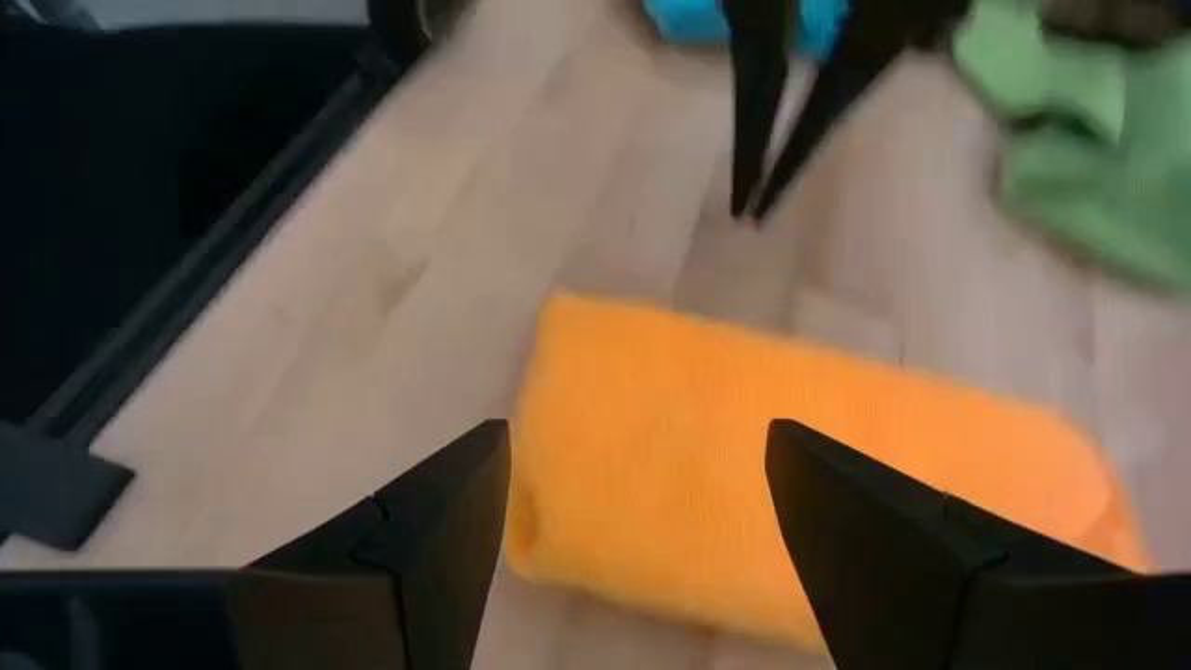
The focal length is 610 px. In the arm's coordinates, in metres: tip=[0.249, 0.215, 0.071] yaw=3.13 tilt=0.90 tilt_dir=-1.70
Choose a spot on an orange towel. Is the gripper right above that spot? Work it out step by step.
Orange towel: at (642, 522)
Going straight down, the gripper lands at: (600, 514)
Offset right in the image ≈ 0.011 m
Offset up in the image ≈ -0.002 m
Image right, in the arm's axes = (cos(yaw), sin(yaw)) = (cos(3.13), sin(3.13)) = (-1.000, 0.012)
Image up, in the arm's axes = (-sin(yaw), cos(yaw)) = (-0.012, -1.000)
Move = offset right × image right + offset up × image up = 0.011 × (-1.000, 0.012) + (-0.002) × (-0.012, -1.000) = (-0.011, 0.002) m
New position = tip + move = (0.249, 0.215) + (-0.011, 0.002) = (0.238, 0.217) m
Length of the move = √((-0.011)² + 0.002²) = 0.011 m
Lined up (within 0.02 m)? 0.011 < 0.02, so yes
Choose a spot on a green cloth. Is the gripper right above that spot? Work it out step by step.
Green cloth: at (1098, 160)
Going straight down, the gripper lands at: (600, 514)
Offset right in the image ≈ 0.249 m
Offset up in the image ≈ 0.184 m
Image right, in the arm's axes = (cos(yaw), sin(yaw)) = (cos(3.13), sin(3.13)) = (-1.000, 0.012)
Image up, in the arm's axes = (-sin(yaw), cos(yaw)) = (-0.012, -1.000)
Move = offset right × image right + offset up × image up = 0.249 × (-1.000, 0.012) + 0.184 × (-0.012, -1.000) = (-0.251, -0.181) m
New position = tip + move = (0.249, 0.215) + (-0.251, -0.181) = (-0.002, 0.034) m
Length of the move = √((-0.251)² + (-0.181)²) = 0.309 m
Lined up (within 0.02 m)? 0.309 ≥ 0.02, so no
